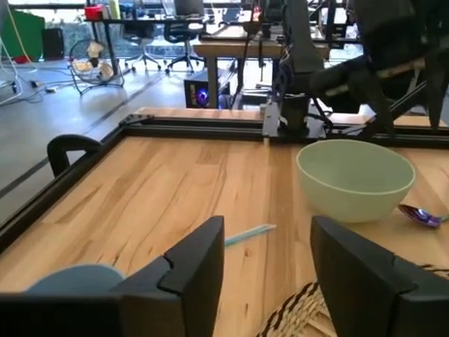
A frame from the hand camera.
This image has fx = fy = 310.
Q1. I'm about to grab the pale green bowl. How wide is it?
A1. Around 14.3 cm, I'd say.

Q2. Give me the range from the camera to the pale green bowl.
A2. About 49.7 cm from the camera.

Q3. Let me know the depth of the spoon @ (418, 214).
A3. Estimated at 43.1 cm.

